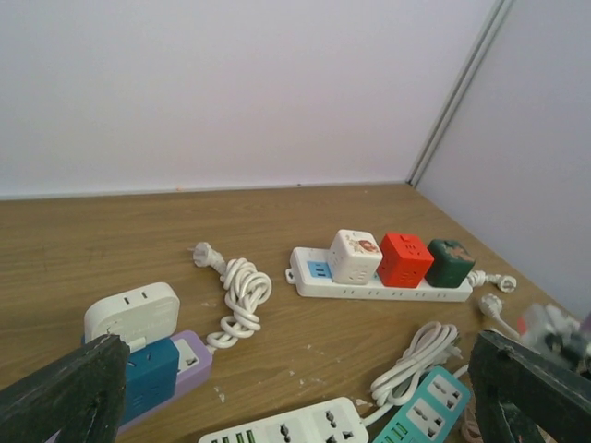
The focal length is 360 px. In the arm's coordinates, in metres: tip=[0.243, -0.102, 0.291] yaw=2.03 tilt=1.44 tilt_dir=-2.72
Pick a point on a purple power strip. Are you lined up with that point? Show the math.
Purple power strip: pixel (196, 374)
Where the gripper would land, going straight down: below the picture
Error right in the picture ≈ -0.029 m
Error up in the picture ≈ 0.154 m
Picture right, in the arm's axes = (cos(yaw), sin(yaw)) = (cos(2.03), sin(2.03)) = (-0.443, 0.896)
Picture up, in the arm's axes = (-sin(yaw), cos(yaw)) = (-0.896, -0.443)
Move = error right × picture right + error up × picture up = -0.029 × (-0.443, 0.896) + 0.154 × (-0.896, -0.443) = (-0.125, -0.094) m
Target = tip + move = (0.243, -0.102) + (-0.125, -0.094) = (0.118, -0.196) m
Distance to move = √((-0.125)² + (-0.094)²) = 0.156 m
Lined up (within 0.02 m)? 0.156 ≥ 0.02, so no
